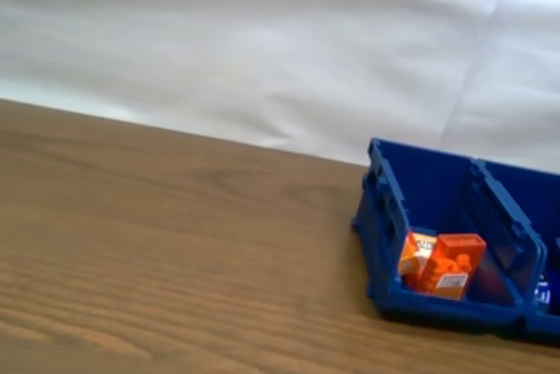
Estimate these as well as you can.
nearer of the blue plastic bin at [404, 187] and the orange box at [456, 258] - the orange box
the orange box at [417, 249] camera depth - 386 millimetres
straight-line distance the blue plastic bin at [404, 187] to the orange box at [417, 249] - 122 millimetres
